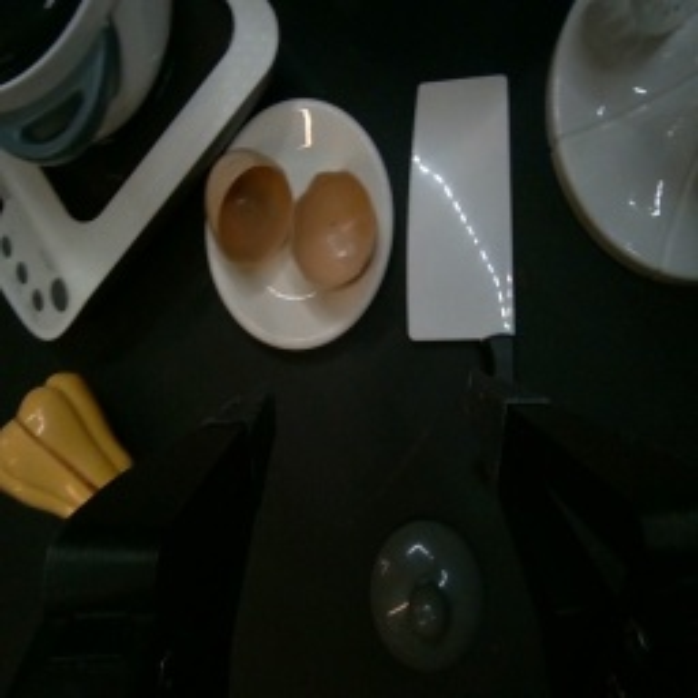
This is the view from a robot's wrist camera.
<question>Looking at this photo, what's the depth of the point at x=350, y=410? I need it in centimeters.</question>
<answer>22 cm</answer>
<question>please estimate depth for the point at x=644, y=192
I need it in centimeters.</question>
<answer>20 cm</answer>
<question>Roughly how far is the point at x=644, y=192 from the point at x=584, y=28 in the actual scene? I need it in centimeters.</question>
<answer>7 cm</answer>
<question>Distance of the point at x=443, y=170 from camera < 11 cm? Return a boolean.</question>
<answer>false</answer>
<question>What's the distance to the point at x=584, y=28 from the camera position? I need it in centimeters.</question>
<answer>20 cm</answer>
